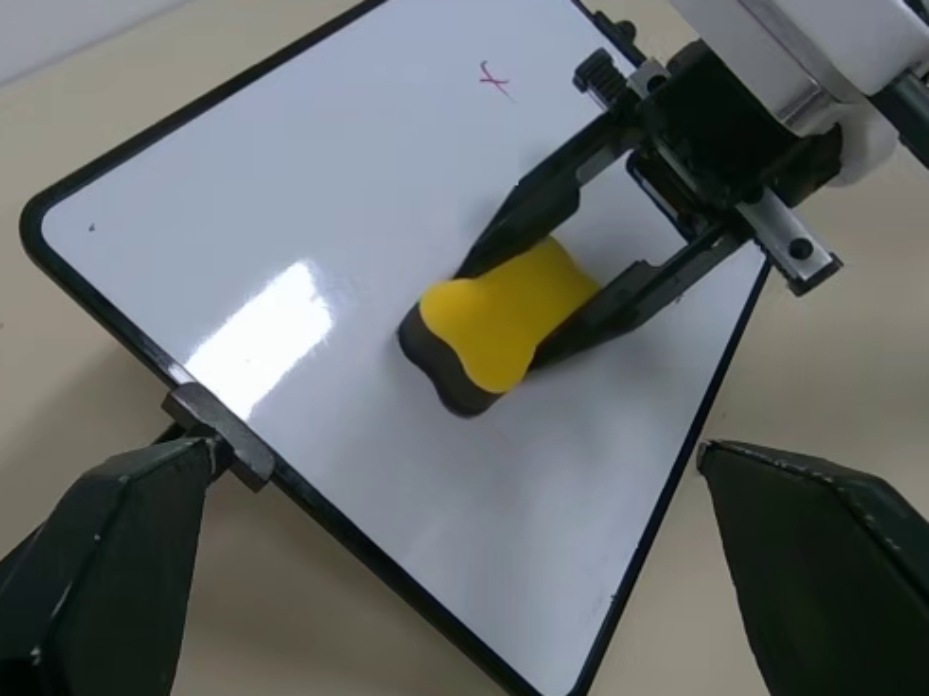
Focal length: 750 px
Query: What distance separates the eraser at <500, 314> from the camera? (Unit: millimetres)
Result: 226 mm
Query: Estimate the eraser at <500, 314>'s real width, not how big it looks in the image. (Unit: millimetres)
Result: 31 mm
